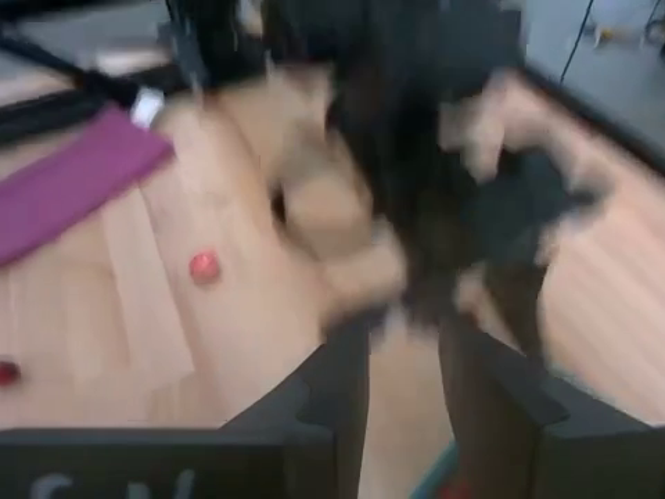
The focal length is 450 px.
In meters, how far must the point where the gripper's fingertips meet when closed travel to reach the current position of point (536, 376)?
0.039

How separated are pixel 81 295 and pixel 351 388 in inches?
17.67

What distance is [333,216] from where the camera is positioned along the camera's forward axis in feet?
1.593

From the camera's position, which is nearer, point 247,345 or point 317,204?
point 247,345

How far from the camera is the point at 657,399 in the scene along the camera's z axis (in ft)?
1.107

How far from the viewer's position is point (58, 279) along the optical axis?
0.462 metres

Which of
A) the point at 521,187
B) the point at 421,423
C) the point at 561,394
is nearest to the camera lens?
the point at 561,394

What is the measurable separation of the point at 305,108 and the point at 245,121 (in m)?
0.080

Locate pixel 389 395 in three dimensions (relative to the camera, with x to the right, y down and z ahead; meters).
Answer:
(0.047, 0.118, 0.360)

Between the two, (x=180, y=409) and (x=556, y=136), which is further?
(x=556, y=136)

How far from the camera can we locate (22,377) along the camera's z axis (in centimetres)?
40.0

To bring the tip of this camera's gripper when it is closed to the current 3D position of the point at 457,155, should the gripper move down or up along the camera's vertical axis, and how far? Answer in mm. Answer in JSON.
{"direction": "up", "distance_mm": 68}

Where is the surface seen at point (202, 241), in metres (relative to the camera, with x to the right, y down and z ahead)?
(-0.132, -0.008, 0.478)

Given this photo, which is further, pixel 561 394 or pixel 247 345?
pixel 247 345

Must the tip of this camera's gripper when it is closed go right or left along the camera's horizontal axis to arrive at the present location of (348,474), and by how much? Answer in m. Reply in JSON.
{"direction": "left", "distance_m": 0.017}

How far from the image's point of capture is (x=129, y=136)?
572mm

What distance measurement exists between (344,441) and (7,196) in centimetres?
59.4

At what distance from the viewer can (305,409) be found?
0.204ft

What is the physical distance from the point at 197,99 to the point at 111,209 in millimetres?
213

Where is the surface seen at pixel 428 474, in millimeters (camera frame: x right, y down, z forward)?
(69, 162, 317)

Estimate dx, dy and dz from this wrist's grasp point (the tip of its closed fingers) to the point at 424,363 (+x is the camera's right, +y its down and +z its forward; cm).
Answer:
(5.9, 7.7, 26.7)

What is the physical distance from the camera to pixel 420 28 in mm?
173

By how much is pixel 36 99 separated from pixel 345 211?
46.2 centimetres

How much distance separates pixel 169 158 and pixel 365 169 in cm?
38.5

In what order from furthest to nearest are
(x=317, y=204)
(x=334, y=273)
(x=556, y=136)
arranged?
(x=556, y=136) > (x=317, y=204) > (x=334, y=273)

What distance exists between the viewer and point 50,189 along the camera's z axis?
1.741 ft

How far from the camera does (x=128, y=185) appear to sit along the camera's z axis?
53.7 centimetres
